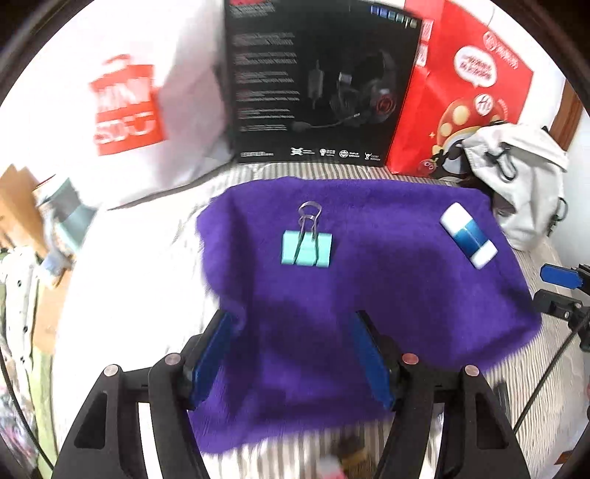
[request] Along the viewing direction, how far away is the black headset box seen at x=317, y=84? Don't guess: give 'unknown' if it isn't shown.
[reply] 195 mm
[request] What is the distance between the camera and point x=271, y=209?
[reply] 213 mm
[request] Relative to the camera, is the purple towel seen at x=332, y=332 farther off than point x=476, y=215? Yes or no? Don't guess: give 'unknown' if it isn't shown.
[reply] no
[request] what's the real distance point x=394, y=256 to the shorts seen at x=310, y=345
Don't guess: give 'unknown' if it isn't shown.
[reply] unknown
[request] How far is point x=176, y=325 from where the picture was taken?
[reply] 172 mm
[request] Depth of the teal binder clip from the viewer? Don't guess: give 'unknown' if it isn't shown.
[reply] 194 mm
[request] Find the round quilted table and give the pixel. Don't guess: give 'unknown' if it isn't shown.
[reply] unknown
